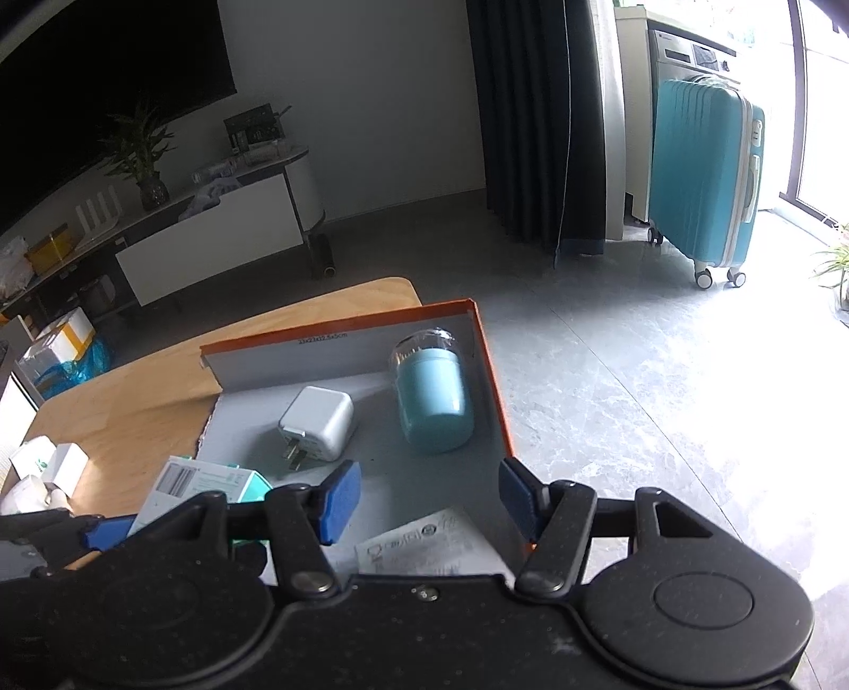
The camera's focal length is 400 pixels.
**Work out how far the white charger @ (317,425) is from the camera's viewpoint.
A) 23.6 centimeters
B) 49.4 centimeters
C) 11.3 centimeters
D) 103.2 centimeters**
A

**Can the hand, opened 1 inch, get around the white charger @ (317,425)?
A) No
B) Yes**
A

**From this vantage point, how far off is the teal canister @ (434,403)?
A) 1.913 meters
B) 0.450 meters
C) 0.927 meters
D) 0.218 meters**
D

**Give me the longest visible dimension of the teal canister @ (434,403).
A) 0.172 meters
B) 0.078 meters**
B

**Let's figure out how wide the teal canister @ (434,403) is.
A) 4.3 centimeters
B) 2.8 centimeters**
A

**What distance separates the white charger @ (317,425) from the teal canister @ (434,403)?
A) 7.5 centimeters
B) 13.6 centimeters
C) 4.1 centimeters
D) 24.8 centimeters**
A

